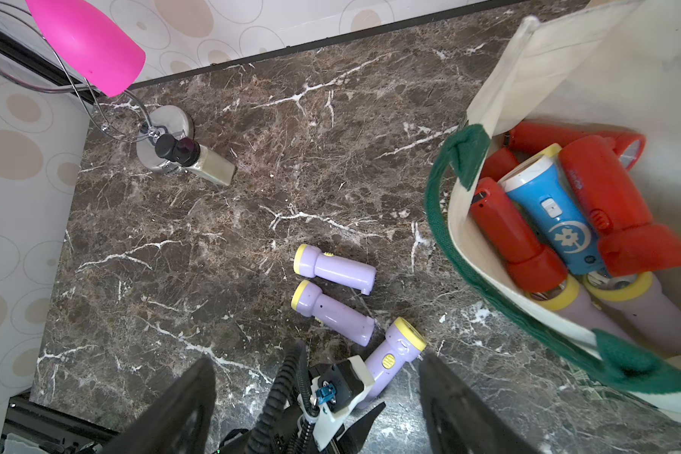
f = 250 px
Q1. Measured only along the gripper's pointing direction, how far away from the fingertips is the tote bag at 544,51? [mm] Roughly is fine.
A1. 151

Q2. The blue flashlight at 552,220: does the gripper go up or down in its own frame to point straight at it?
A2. down

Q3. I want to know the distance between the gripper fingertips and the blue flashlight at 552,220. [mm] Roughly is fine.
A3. 290

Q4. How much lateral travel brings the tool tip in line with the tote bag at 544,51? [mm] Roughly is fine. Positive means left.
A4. -160

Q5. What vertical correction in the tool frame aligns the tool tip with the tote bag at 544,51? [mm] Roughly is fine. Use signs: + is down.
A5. -111

